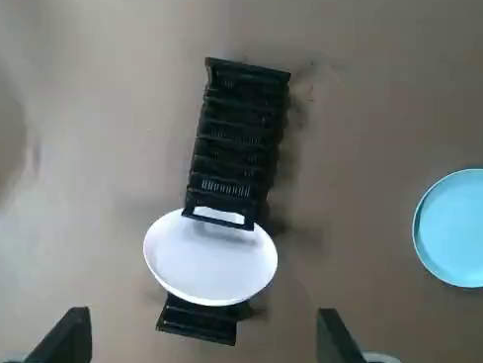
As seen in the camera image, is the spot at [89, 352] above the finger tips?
No.
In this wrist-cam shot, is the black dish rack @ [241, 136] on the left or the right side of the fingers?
Should be right.
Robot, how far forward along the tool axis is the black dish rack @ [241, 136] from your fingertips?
About 42.8 centimetres.
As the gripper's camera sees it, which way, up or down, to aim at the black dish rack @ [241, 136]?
Camera frame says up.
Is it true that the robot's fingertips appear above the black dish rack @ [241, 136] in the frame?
No.
